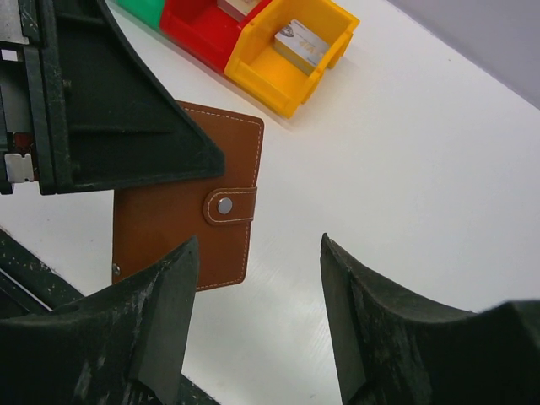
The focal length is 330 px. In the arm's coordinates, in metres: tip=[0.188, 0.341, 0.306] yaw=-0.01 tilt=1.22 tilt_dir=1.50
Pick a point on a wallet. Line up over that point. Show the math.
Wallet: pixel (156, 217)
Where the gripper would land: (247, 269)
Offset right in the picture ≈ -0.049 m
Offset up in the picture ≈ 0.020 m
Picture right, in the arm's axes = (cos(yaw), sin(yaw)) = (cos(-0.01), sin(-0.01)) = (1.000, -0.010)
Picture up, in the arm's axes = (-sin(yaw), cos(yaw)) = (0.010, 1.000)
Move = offset right * picture right + offset up * picture up = -0.049 * (1.000, -0.010) + 0.020 * (0.010, 1.000) = (-0.049, 0.020) m
Goal = tip + move = (0.188, 0.341) + (-0.049, 0.020) = (0.139, 0.361) m
Distance to move = sqrt((-0.049)^2 + 0.020^2) = 0.053 m
Lined up before moving (within 0.02 m)? 0.053 >= 0.02, so no
